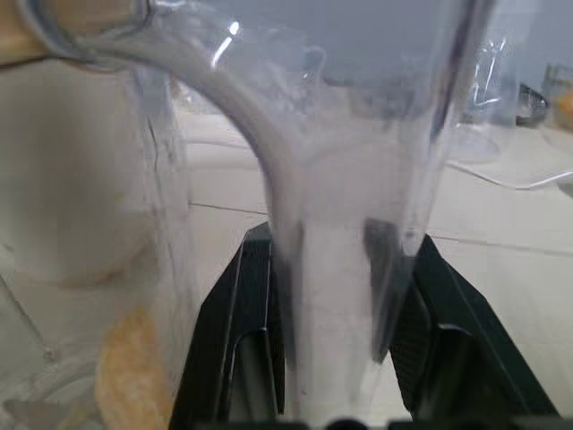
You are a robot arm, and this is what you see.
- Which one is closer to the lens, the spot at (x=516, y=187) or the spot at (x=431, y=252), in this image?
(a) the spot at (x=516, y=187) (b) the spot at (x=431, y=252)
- b
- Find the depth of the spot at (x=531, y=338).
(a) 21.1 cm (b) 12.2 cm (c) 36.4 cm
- a
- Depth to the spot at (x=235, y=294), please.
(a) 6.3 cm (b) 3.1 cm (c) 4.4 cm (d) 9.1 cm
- a
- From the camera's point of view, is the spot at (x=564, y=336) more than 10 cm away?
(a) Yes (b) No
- a
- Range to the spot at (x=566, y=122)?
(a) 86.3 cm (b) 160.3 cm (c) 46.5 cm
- c
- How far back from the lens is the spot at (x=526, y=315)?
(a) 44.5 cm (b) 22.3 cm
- b
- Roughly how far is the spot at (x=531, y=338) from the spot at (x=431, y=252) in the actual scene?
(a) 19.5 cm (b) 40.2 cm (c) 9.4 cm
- a
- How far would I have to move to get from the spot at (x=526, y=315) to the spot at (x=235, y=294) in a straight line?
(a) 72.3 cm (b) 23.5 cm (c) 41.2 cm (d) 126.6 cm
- b
